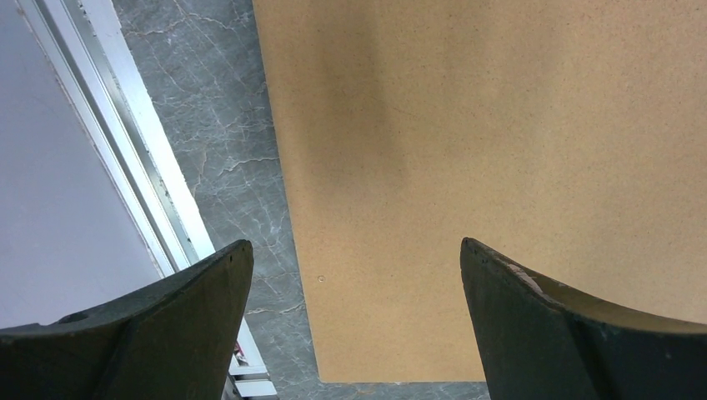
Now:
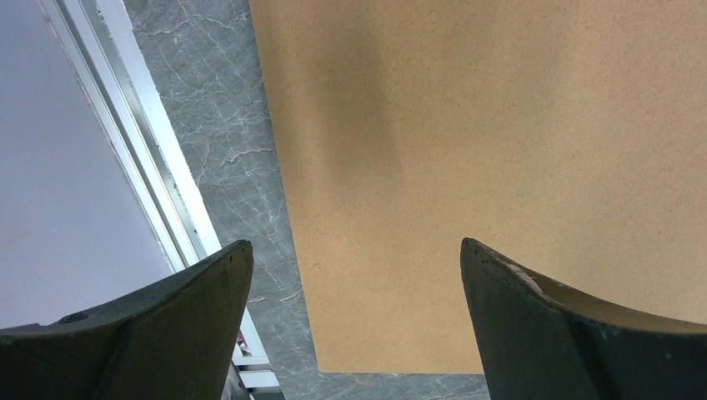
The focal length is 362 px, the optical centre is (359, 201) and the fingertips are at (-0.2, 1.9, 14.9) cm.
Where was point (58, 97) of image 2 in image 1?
[36, 99]
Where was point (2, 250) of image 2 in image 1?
out of view
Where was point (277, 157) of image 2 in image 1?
[280, 167]
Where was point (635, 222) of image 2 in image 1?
[646, 233]
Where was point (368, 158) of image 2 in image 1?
[377, 169]
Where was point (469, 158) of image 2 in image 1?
[483, 169]
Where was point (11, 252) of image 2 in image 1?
out of view
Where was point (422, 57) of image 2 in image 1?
[438, 64]
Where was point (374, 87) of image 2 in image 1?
[386, 95]
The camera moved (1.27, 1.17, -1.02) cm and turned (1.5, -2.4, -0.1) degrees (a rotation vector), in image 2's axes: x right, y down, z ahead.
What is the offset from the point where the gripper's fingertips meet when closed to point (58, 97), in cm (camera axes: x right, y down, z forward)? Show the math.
Match in image 1: (36, 99)
Lens distortion: small
With the camera's turn undone = (36, 99) rotated by (-1.5, 2.4, 0.1) degrees = (64, 112)
Shift in y = 112 - 97 = 15 px
Pixels from centre = 112 - 201 = -89 px
Depth = (focal length * move down - pixels from centre * move ahead) / shift = (362 * 1.17 - (-89) * (-1.02)) / 15 = (423.54 - 90.78) / 15 = 332.76 / 15 = 22.2 cm
Right of the camera ≈ -18.7 cm
Down from the camera ≈ -6.4 cm
Offset = (right, down, depth) - fingertips = (-18.7, -6.4, 22.2) - (-0.2, 1.9, 14.9) = (-18.5, -8.3, 7.3) cm
Between the fingers? no
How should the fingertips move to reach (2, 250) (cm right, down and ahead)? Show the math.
Match in image 1: out of view, so can't triangulate
Estimated depth ≈ 19.0 cm
Right of the camera ≈ -18.9 cm
Down from the camera ≈ 2.6 cm
Offset = (right, down, depth) - fingertips = (-18.9, 2.6, 19.0) - (-0.2, 1.9, 14.9) = (-18.7, 0.7, 4.1) cm
Between the fingers? no
